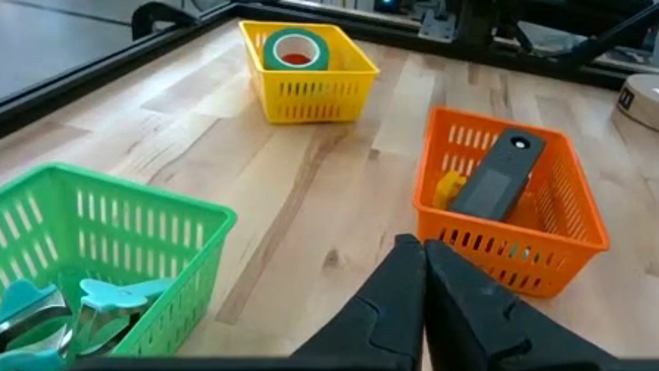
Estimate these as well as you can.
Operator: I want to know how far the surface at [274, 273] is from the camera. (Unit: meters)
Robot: 0.312 m
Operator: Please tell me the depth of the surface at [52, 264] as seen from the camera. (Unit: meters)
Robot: 0.282 m
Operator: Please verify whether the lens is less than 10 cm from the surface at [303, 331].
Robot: No
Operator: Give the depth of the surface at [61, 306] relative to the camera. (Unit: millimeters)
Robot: 248 mm
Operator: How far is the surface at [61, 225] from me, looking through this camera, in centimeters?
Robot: 28.4 cm
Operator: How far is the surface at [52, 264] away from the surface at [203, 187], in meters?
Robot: 0.120 m
